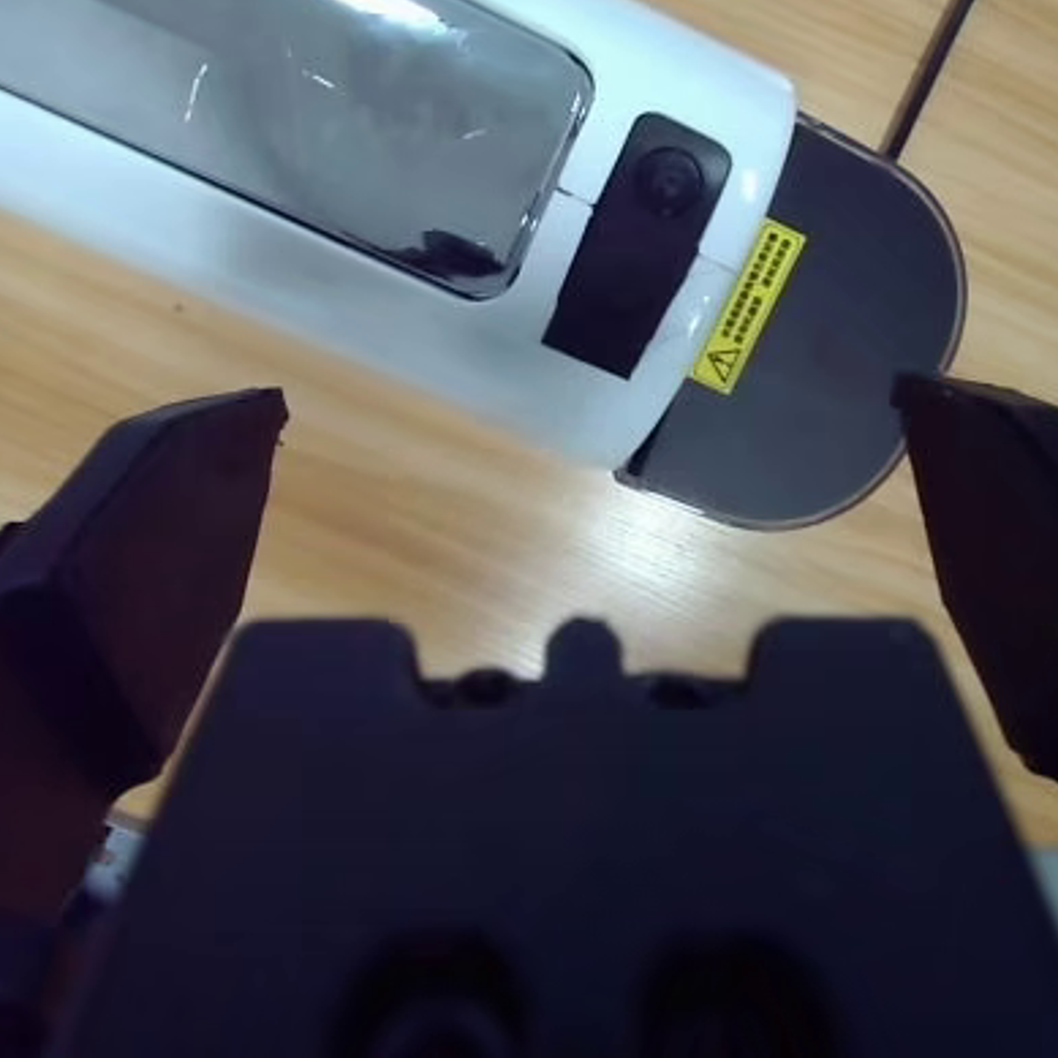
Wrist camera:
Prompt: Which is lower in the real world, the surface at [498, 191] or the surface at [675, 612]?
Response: The surface at [675, 612].

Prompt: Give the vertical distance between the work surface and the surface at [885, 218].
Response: 167 mm.

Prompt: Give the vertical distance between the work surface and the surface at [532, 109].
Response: 221 mm.

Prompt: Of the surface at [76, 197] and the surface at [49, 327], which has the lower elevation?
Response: The surface at [49, 327].

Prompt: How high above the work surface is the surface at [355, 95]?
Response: 220 mm.

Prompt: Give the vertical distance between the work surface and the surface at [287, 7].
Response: 220 mm.

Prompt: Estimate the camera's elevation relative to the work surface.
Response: 375 mm.

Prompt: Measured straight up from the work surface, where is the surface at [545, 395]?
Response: 206 mm.

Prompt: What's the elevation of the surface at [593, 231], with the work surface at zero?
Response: 221 mm.

